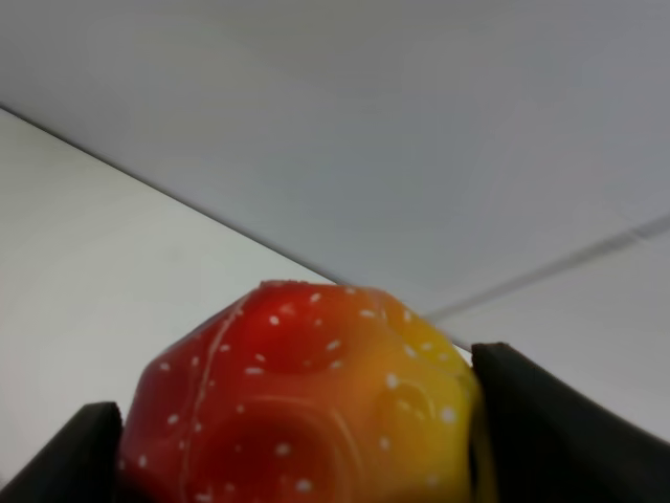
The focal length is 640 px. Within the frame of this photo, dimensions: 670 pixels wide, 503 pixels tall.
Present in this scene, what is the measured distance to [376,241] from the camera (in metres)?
0.41

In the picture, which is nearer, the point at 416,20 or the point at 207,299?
the point at 416,20

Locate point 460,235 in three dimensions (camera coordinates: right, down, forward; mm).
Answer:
(72, -10, 372)

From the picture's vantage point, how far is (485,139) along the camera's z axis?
0.960 feet

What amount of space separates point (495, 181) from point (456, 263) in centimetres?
9.3

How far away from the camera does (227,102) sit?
0.34 metres

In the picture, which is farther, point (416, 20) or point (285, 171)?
point (285, 171)

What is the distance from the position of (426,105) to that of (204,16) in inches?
4.25

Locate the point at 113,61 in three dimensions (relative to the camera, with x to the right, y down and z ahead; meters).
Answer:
(-0.123, -0.105, 0.354)

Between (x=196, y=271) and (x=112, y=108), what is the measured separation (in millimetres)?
119

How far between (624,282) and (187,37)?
26.1 cm

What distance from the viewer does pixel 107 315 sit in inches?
16.24

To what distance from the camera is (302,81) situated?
30.4 cm

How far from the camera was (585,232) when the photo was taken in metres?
0.32

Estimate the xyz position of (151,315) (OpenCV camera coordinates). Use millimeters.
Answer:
(-122, 42, 421)

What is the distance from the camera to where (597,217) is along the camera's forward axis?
1.020ft

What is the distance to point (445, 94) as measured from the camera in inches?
10.90

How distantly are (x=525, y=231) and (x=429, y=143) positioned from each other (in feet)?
0.25

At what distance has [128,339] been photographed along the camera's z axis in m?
0.41

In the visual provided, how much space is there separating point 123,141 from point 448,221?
22.1 cm
